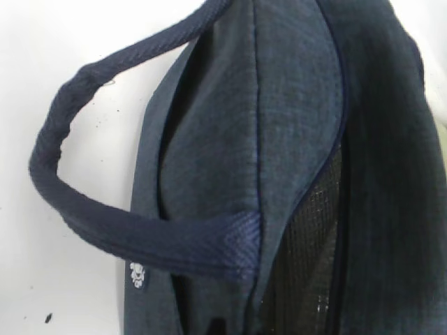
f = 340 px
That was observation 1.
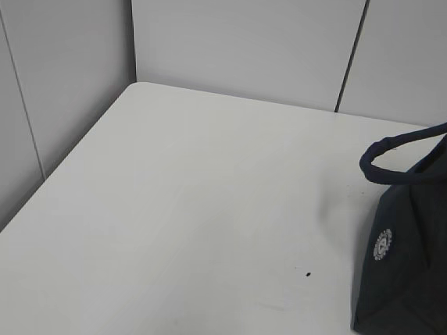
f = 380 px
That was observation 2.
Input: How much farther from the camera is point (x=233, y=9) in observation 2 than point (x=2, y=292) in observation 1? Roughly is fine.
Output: 424 mm
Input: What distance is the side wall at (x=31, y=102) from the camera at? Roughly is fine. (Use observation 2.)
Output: 530 mm
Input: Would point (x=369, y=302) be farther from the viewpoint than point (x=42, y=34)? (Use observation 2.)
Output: No
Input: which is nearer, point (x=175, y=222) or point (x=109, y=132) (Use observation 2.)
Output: Point (x=175, y=222)
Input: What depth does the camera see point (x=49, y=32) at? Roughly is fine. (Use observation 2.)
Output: 533 mm
